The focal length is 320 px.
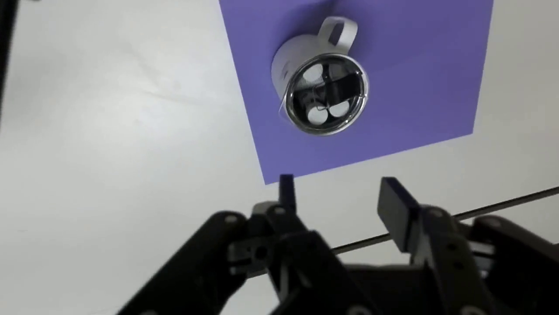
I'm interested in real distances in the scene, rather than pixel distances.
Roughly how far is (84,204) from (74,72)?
0.617 feet

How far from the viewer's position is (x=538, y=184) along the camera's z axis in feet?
1.934

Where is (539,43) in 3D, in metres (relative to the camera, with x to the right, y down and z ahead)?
(0.352, -0.158, 0.437)

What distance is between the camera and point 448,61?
0.427m

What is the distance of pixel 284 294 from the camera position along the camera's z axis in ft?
0.350

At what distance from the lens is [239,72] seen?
389 millimetres

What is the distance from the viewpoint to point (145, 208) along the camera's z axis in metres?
0.470

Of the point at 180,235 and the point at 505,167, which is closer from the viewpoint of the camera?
the point at 180,235

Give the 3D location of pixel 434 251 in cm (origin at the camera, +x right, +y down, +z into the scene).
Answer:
(4.5, 2.7, 9.4)

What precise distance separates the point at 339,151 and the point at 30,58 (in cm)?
39.1

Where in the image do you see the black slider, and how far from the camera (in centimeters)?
[344,89], 32.6 centimeters

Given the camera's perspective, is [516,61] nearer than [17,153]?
No

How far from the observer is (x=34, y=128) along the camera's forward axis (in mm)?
383

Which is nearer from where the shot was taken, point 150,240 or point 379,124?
point 379,124

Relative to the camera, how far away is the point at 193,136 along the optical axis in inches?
16.69

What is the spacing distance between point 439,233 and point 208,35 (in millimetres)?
335

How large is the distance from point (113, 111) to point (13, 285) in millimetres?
346

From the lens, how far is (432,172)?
0.528 m
